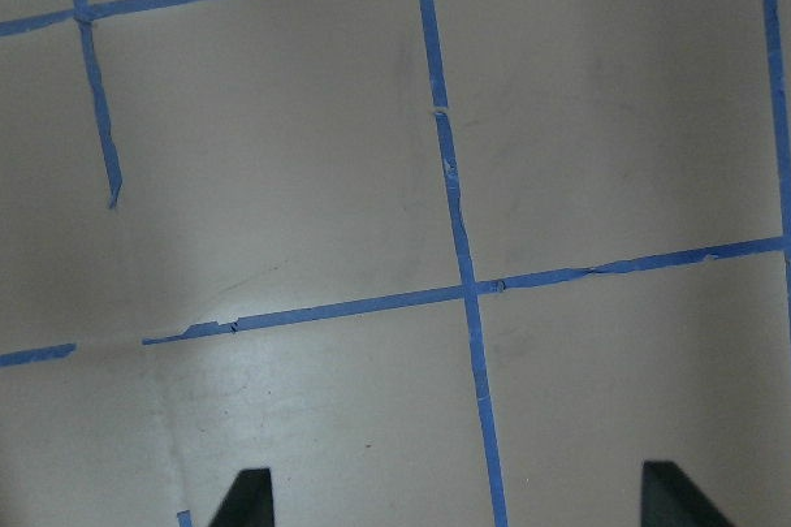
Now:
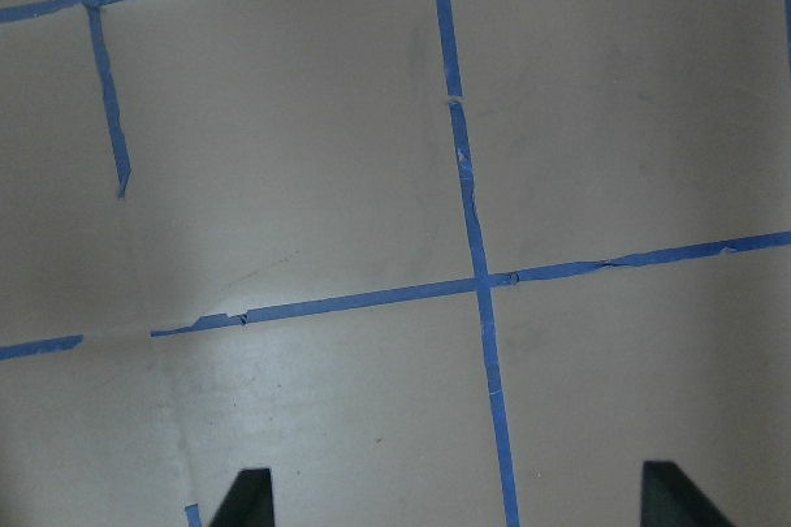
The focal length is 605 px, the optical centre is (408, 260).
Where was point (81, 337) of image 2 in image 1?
[73, 346]
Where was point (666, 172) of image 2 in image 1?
[650, 180]
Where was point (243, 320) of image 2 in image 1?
[234, 328]
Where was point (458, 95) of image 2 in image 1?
[444, 106]
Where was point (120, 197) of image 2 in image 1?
[111, 207]
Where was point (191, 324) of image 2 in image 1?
[183, 332]
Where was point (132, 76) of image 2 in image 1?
[123, 88]
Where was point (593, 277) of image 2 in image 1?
[579, 284]
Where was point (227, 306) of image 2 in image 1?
[217, 314]
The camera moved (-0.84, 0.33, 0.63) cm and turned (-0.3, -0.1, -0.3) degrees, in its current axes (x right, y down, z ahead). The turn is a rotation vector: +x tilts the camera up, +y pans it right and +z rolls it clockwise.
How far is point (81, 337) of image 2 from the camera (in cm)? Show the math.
Same point in image 1: (73, 346)
Lens distortion: small
Corrected for the turn = (73, 346) rotated by (0.3, 0.1, 0.3) degrees = (74, 341)
Shift in x = 74 - 81 = -7 px, too small to triangulate
Depth by eye ≈ 45.5 cm
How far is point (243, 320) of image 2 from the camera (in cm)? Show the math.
Same point in image 1: (234, 328)
Lens distortion: small
Corrected for the turn = (234, 328) rotated by (0.3, 0.1, 0.3) degrees = (235, 324)
Shift in x = 235 - 243 = -8 px, too small to triangulate
Depth by eye ≈ 45.1 cm
